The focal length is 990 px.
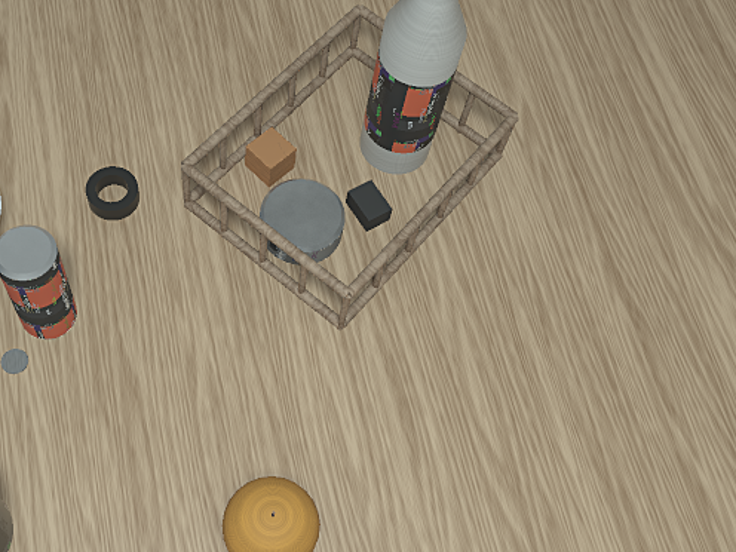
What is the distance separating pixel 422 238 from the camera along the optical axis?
101.5 centimetres

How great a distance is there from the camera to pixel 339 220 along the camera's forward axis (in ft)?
3.23

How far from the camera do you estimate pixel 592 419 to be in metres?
0.96

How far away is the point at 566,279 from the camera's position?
1029mm

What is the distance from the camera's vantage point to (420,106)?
3.131ft

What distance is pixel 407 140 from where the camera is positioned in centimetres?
100.4

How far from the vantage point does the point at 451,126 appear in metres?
1.09

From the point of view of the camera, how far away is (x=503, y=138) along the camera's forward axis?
1050 millimetres
